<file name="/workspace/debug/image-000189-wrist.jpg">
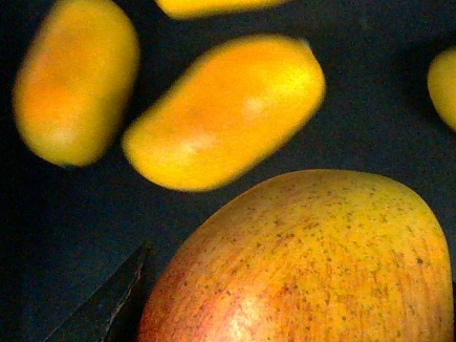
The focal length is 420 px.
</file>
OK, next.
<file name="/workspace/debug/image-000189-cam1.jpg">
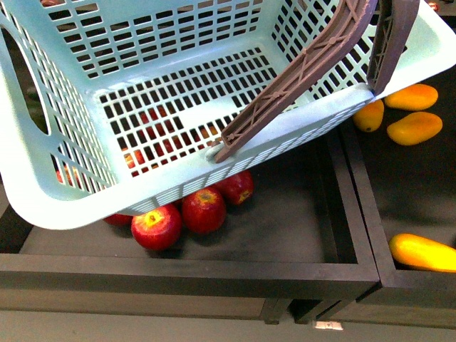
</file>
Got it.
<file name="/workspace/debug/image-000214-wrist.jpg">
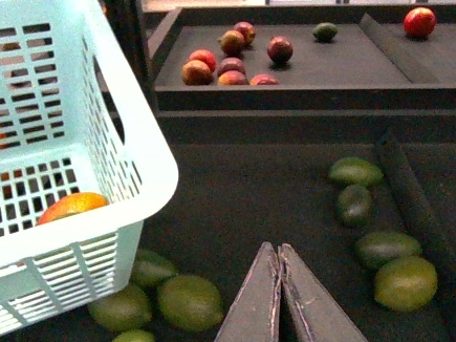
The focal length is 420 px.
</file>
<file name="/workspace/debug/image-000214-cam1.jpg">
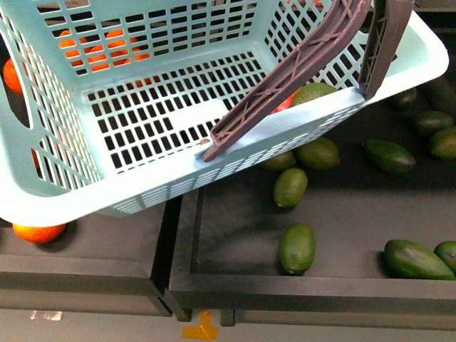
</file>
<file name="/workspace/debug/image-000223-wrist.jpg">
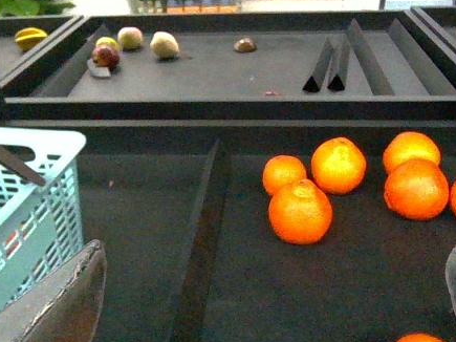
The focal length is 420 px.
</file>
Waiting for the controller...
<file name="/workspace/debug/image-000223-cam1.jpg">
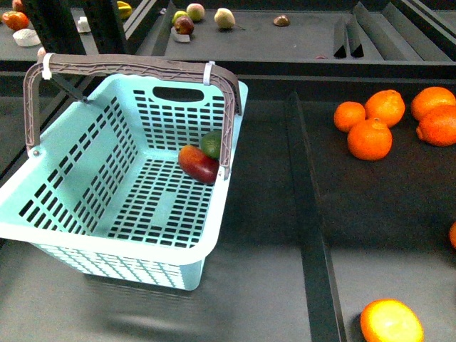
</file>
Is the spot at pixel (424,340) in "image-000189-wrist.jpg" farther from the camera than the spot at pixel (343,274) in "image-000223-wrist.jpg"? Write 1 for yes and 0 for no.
0

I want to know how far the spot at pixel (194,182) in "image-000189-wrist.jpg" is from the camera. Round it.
22 centimeters

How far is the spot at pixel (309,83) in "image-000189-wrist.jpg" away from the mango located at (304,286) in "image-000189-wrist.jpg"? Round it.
16 centimeters

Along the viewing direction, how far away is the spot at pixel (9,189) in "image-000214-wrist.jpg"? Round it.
48 centimeters

